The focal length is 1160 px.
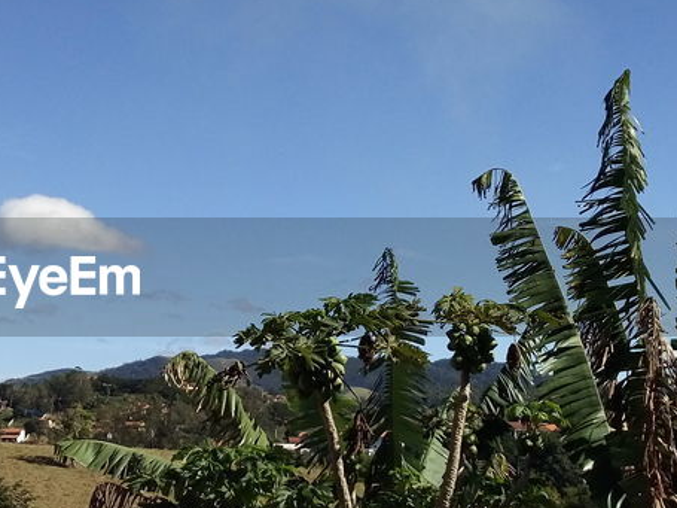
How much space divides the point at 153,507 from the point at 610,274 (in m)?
3.42

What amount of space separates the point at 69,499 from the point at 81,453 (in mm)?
30879

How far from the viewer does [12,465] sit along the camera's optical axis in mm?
40789

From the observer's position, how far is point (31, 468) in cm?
4110

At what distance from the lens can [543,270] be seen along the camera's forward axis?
26.7ft

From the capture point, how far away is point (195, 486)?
6714mm

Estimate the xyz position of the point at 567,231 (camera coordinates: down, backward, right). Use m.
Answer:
(-0.15, -8.21, 1.57)

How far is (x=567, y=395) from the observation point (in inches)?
317

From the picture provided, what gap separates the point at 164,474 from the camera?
23.3 feet

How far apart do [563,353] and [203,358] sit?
98.1 inches

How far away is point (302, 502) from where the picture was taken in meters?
6.96

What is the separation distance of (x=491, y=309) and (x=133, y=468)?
286 centimetres

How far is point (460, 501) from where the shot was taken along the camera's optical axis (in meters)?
8.07

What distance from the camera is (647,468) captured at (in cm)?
607

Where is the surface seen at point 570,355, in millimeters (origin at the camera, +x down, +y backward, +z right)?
(690, -8039, 1557)

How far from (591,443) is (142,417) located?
4316 centimetres

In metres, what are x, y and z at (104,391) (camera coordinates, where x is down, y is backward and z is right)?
(8.43, -70.10, -14.39)

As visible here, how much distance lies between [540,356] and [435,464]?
185 centimetres
